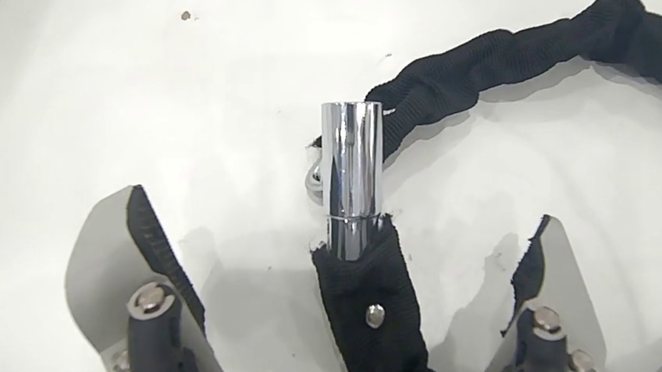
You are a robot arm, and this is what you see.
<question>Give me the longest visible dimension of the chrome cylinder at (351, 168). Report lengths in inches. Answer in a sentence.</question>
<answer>It comes to about 1.9 in.</answer>
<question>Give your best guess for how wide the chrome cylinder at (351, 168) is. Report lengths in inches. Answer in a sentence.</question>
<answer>I'd say 0.7 in.</answer>
